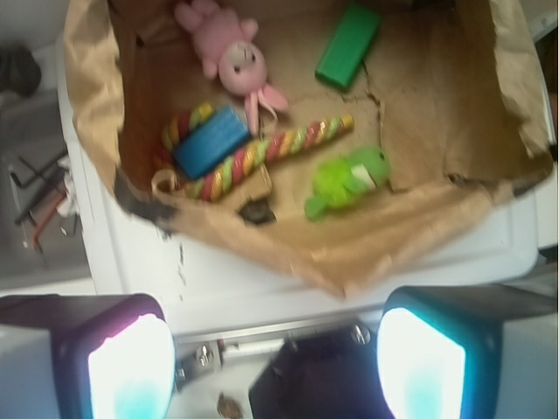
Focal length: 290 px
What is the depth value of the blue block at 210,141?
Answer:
about 0.224 meters
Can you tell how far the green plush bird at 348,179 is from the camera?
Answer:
about 0.208 meters
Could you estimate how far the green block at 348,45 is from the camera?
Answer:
about 0.220 meters
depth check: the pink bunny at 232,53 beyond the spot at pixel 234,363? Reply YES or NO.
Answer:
NO
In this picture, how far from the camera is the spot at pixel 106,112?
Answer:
about 0.122 meters
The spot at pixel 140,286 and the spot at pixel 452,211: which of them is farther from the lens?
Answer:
the spot at pixel 140,286
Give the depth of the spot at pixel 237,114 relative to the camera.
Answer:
about 0.234 meters
